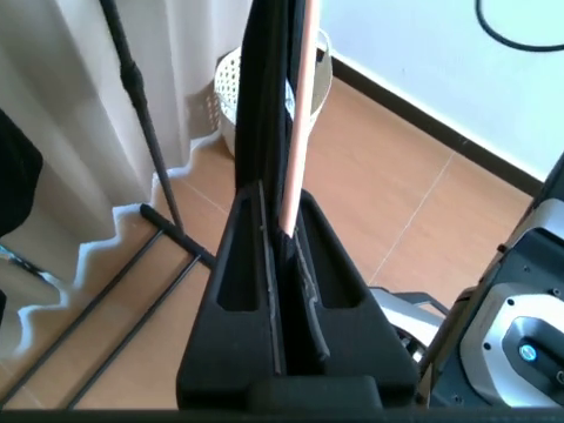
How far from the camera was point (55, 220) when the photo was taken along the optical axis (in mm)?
1030

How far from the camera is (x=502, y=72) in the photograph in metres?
1.314

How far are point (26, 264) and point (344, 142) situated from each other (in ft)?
3.918

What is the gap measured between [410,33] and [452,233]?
733mm

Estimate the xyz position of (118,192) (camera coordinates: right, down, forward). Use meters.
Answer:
(-0.532, -0.063, 1.203)

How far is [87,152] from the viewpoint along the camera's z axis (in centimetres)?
97.7

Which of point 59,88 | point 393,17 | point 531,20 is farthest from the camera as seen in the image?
point 393,17

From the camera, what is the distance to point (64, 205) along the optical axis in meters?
0.970

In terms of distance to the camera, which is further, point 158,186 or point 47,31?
point 158,186

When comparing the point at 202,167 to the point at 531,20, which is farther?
the point at 202,167

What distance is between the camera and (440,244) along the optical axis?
144.0 centimetres

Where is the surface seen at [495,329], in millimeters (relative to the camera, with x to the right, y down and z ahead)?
(227, 127, 433)

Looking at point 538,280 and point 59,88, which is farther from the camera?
point 59,88

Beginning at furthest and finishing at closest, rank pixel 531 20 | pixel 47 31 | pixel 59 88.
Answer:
pixel 531 20 > pixel 59 88 > pixel 47 31

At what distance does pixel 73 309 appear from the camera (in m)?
1.188

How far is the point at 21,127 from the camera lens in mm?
704

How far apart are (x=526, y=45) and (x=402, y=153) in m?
0.522

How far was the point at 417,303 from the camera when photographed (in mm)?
1107

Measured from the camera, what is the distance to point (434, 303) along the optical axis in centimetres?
111.5

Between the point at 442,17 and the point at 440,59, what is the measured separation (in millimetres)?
150

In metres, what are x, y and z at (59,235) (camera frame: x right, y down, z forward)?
(-0.652, 0.071, 1.067)

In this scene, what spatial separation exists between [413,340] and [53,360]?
1.058 meters

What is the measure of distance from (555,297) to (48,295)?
3.999ft
